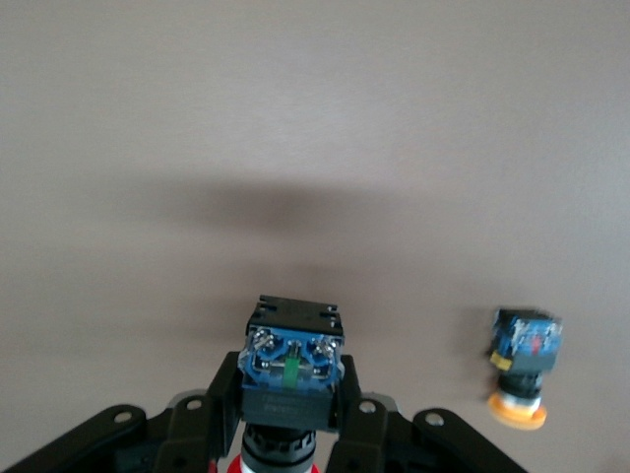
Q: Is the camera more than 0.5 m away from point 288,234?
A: nope
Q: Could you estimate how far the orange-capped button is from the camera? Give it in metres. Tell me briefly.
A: Close to 0.268 m.
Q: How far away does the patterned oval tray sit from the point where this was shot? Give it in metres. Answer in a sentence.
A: I don't see any patterned oval tray in this image.
